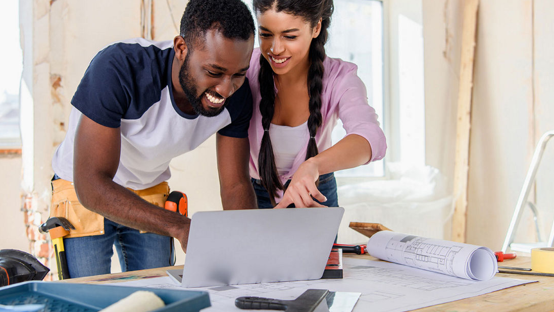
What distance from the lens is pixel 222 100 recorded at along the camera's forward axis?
1.38 metres

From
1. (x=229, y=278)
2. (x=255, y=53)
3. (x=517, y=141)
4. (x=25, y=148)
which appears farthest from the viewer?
(x=517, y=141)

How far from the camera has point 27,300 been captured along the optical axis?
69 centimetres

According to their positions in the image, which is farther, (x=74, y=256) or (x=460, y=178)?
(x=460, y=178)

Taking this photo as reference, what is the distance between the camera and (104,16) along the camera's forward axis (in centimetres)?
260

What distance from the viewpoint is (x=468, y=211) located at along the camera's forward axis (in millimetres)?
3809

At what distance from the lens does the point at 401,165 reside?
3.67 metres

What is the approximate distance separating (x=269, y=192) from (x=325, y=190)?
0.21 metres

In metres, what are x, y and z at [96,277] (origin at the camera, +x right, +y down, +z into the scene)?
(-0.38, 0.26, 1.09)

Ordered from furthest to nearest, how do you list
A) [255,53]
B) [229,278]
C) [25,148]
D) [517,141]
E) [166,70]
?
[517,141]
[25,148]
[255,53]
[166,70]
[229,278]

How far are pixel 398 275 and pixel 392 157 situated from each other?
8.63ft

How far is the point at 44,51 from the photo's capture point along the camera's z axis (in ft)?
7.98

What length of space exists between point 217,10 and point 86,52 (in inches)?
58.4

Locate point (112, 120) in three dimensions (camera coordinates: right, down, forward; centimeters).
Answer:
(-42, -9, 131)

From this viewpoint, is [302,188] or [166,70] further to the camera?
[166,70]

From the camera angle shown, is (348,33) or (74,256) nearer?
(74,256)

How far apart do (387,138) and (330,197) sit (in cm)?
205

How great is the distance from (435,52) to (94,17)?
93.4 inches

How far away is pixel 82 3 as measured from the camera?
2.54m

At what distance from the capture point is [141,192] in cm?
164

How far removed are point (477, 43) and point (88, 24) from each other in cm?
272

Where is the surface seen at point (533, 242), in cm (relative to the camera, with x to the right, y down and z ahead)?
(171, 58, 345)

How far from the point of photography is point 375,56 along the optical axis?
12.5 ft
